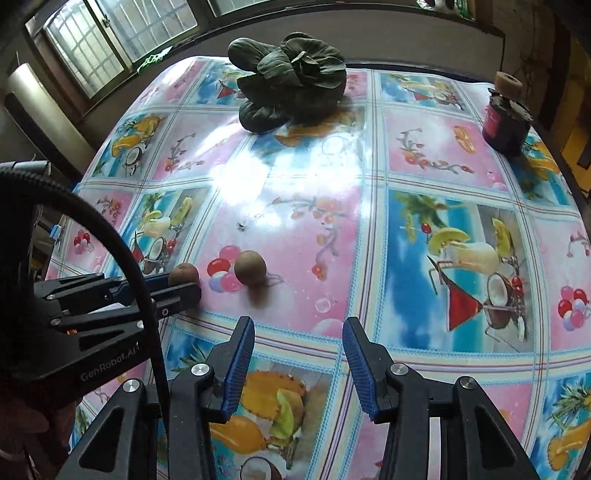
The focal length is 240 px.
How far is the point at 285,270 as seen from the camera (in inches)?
6.70

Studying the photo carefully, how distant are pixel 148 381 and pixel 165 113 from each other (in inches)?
14.92

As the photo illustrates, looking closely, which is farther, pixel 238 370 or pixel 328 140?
pixel 328 140

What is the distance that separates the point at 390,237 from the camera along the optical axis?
165 millimetres

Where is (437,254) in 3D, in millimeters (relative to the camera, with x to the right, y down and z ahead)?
(102, 9, 150)

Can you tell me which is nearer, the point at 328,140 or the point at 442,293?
the point at 442,293

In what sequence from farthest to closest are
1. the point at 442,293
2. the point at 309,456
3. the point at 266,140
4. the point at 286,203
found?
the point at 266,140
the point at 286,203
the point at 442,293
the point at 309,456

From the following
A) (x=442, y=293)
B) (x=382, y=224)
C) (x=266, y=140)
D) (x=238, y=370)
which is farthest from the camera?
(x=266, y=140)

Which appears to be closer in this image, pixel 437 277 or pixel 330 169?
pixel 437 277

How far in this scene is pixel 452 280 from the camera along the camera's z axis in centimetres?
13.8

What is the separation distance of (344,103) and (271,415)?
33.9cm

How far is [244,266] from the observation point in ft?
0.518

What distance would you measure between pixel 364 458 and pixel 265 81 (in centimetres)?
36.3

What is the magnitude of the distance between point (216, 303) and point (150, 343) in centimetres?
11.8

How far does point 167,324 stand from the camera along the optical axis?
16.9cm

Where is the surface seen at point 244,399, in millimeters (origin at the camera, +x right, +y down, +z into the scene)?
(-33, 104, 129)

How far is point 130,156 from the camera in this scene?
294 mm

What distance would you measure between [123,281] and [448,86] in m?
0.491

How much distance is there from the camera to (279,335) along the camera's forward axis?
0.485ft

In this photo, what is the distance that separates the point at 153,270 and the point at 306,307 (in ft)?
0.502

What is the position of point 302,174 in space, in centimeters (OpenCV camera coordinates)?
(0.7, -6.2, 21.8)

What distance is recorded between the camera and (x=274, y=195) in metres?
0.212

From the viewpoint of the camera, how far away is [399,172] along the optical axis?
0.195 metres
